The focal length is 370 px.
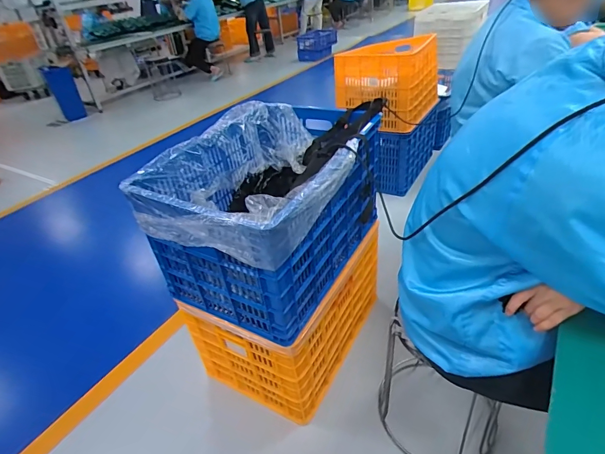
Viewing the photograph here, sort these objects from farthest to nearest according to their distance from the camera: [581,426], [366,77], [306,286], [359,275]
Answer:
1. [366,77]
2. [359,275]
3. [306,286]
4. [581,426]

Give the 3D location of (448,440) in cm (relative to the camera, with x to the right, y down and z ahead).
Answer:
(43.3, 63.3, 110.6)

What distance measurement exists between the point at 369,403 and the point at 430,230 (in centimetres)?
79.8

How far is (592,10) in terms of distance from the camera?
1.06 meters

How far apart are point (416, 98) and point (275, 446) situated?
167.9 cm

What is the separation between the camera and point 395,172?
6.922ft

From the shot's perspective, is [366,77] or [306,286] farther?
[366,77]

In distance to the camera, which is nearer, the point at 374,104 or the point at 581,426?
the point at 581,426

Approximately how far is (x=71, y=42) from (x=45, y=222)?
1.09m

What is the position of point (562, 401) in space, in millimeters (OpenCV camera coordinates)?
(316, 212, 454)

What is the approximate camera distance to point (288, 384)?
3.605 ft

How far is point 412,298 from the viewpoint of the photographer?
2.304 feet

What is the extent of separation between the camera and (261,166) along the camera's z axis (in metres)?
1.30

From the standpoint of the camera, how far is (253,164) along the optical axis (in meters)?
1.28

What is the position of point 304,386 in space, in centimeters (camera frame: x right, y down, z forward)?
(0.5, 46.8, 109.9)

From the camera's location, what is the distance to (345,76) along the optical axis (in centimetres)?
189.8

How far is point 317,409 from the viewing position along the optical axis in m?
1.20

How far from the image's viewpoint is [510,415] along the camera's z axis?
105.8 cm

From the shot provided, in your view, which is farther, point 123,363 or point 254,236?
point 123,363

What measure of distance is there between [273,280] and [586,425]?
569mm

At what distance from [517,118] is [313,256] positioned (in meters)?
0.58

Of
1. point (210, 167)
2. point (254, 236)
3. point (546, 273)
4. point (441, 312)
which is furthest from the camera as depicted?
point (210, 167)

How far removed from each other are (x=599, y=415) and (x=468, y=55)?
112.3 centimetres
